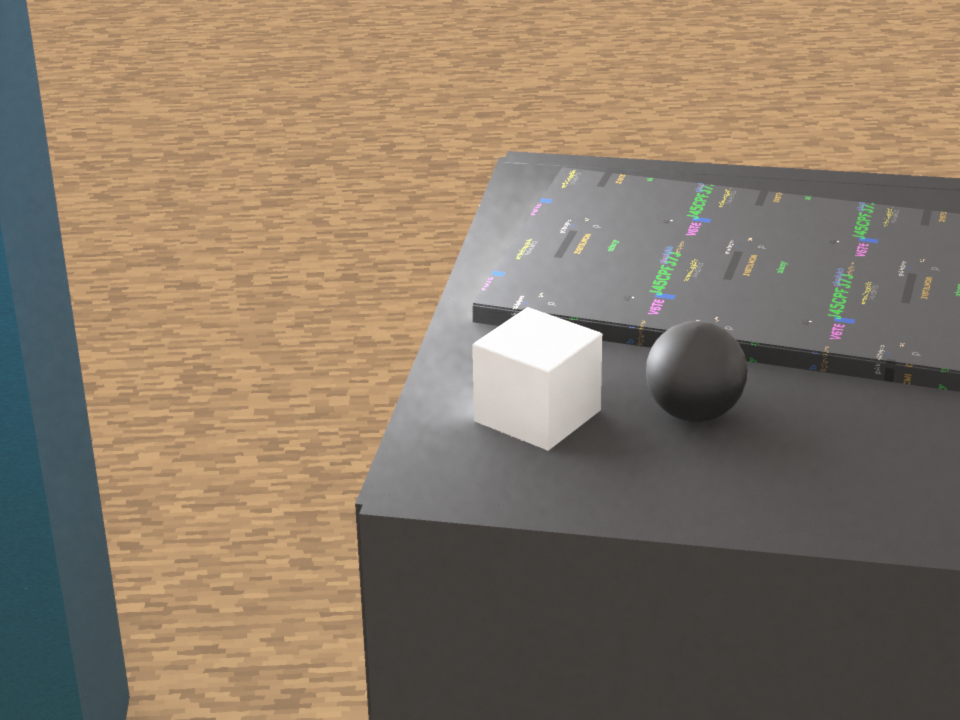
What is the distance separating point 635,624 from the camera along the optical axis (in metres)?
0.734

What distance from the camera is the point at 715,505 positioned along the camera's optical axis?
2.406 ft

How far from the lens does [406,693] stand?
2.543 feet

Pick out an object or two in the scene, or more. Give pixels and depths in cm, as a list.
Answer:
- ball [696, 371]: 75.9 cm

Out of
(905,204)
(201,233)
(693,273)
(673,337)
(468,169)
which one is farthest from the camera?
(468,169)

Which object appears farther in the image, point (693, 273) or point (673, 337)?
point (693, 273)

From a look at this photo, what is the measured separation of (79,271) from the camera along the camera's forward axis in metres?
3.770

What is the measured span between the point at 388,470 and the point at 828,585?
7.24 inches

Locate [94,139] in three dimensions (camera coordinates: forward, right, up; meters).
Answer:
(4.345, -0.911, 0.521)

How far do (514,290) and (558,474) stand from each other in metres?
0.141

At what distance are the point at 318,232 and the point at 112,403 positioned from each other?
749 mm

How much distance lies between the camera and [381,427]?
3.242 meters

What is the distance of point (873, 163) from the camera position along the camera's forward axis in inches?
163.65

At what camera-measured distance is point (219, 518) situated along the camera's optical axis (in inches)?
118.63

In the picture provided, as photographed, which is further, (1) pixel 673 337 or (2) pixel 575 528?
(1) pixel 673 337

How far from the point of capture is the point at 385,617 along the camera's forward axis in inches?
29.77

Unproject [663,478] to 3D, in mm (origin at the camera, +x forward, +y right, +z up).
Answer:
(750, 75, -48)

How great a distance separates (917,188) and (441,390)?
32.0 cm
